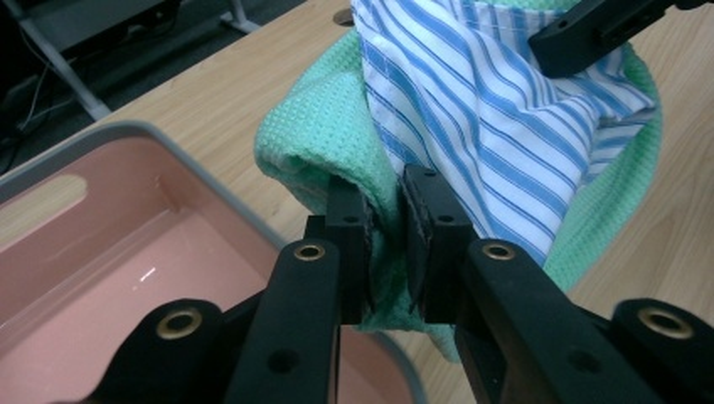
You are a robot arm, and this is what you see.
[INFO] depth order the surface at (470, 147) vs the surface at (314, 295) - farther: the surface at (470, 147)
[INFO] nearer of the surface at (46, 352) and the surface at (170, 15): the surface at (46, 352)
[INFO] the surface at (73, 202) observed depth: 25.2 cm
[INFO] range the surface at (73, 202) to the surface at (470, 147): 27.2 cm
